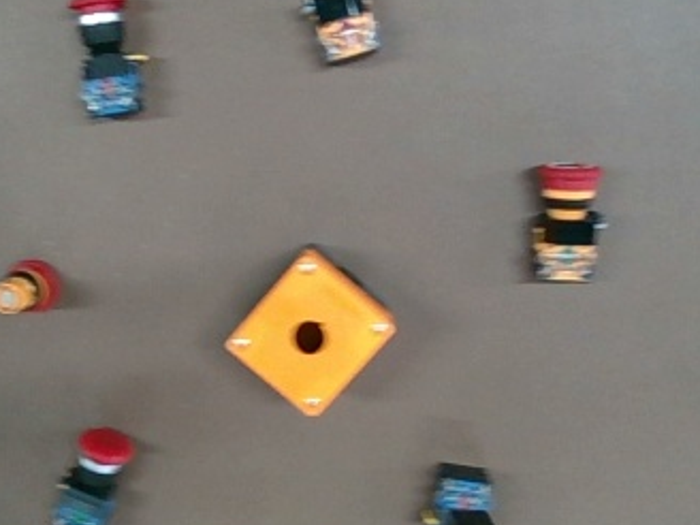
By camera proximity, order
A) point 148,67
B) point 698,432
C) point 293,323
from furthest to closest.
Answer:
point 698,432 > point 148,67 > point 293,323

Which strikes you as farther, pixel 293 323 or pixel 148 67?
pixel 148 67

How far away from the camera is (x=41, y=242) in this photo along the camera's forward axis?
56.5 centimetres

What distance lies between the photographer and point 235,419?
586mm

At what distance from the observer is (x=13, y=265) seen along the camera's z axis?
0.57 meters

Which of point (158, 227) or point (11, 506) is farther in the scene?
point (11, 506)

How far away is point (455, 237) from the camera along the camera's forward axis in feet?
1.85

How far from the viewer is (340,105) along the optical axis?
21.58 inches

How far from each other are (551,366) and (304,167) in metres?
0.21

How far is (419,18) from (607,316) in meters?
0.23

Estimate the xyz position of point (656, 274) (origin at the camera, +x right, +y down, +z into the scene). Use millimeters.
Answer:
(201, 8, 567)

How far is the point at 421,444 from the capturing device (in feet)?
1.93

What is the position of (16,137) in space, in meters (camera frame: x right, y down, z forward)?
(-0.231, -0.086, 0.552)

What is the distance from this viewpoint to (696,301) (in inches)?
22.43

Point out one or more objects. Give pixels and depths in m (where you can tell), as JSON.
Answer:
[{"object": "small button", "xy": [453, 502]}, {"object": "orange box", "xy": [310, 331], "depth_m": 0.519}]

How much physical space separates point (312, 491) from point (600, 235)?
266mm

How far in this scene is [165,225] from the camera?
0.56 meters

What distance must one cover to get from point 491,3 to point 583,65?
2.79 inches
